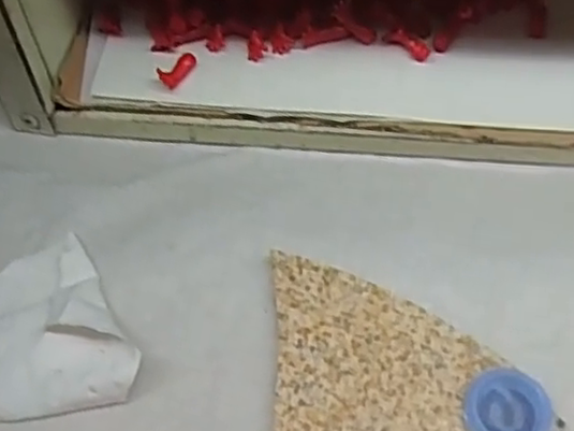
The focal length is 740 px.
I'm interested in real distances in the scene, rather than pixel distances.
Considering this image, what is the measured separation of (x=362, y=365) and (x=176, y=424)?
0.070 meters

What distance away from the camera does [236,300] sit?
283 millimetres

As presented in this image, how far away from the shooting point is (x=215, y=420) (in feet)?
0.855

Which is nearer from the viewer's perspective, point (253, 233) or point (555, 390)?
point (555, 390)

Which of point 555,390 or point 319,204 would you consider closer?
point 555,390

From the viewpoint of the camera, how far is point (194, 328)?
278 millimetres

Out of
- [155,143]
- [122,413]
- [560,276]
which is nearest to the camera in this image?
[122,413]

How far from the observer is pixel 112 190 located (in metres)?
0.312

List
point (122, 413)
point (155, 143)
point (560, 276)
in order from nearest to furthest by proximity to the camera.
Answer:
point (122, 413) → point (560, 276) → point (155, 143)

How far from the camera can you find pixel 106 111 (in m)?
0.320

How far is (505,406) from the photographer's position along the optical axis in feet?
0.837

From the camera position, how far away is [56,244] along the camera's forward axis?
29.6cm

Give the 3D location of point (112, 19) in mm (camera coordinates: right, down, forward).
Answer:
(-79, -89, 338)

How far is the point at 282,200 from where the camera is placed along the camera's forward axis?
0.306 m

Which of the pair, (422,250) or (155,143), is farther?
(155,143)

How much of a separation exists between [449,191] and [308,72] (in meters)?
0.082

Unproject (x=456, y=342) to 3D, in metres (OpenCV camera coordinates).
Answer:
(0.062, 0.047, 0.270)

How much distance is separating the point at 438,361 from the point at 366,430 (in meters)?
0.037

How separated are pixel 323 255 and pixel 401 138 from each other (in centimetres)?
6.4

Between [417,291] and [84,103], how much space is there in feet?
0.528

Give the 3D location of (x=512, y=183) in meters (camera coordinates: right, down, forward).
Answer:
(0.096, -0.014, 0.313)

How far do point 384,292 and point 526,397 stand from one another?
63 mm

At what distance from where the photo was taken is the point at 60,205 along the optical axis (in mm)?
308
